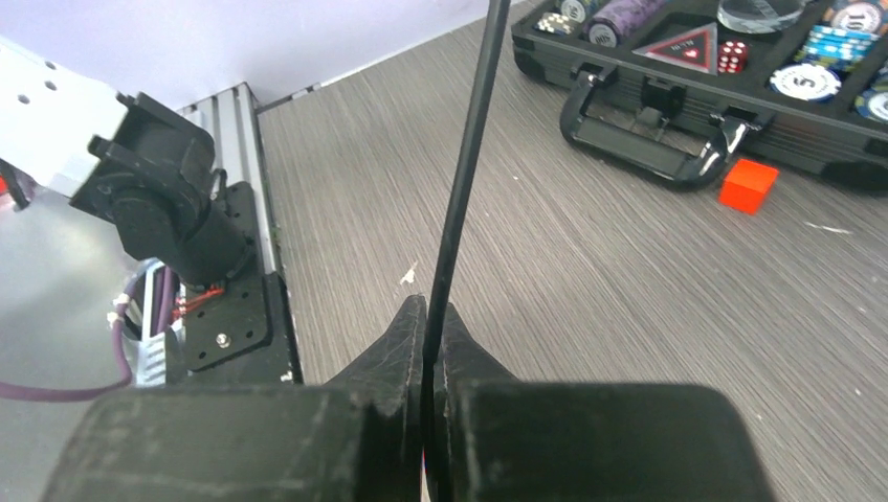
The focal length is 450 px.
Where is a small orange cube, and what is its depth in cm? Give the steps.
Location: (750, 178)
Endpoints: (735, 209), (758, 163)
Apparent size = sqrt((758 - 735)**2 + (209 - 163)**2) = 51 px
Actual size ~ 3.4 cm
Distance = focal length * actual size / apparent size = 450 * 3.4 / 51 = 30.0 cm
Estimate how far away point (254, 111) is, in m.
0.58
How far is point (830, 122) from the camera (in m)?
0.29
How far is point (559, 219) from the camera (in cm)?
35.8
